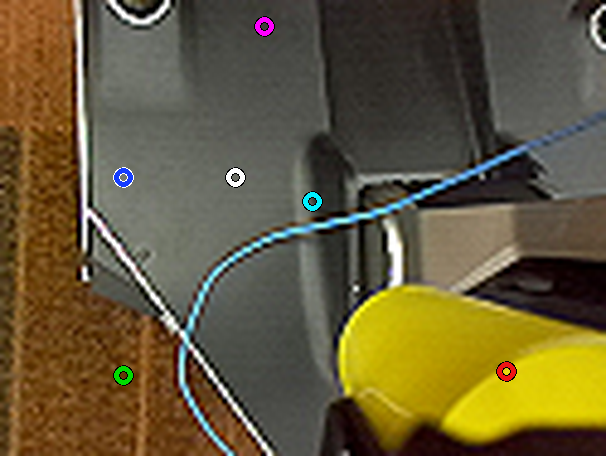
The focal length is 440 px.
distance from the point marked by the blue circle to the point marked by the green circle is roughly 399 millimetres
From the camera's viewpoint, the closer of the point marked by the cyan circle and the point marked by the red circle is the point marked by the red circle.
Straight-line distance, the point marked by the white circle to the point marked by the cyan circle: 79 millimetres.
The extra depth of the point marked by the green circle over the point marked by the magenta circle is 230 millimetres.
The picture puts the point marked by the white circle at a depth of 420 millimetres.
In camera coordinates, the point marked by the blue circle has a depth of 403 millimetres.
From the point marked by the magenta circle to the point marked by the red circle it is 412 millimetres.
